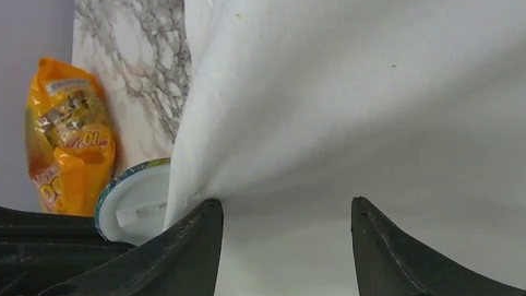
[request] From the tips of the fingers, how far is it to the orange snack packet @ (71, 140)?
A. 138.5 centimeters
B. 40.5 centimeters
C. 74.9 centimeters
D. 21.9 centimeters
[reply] B.
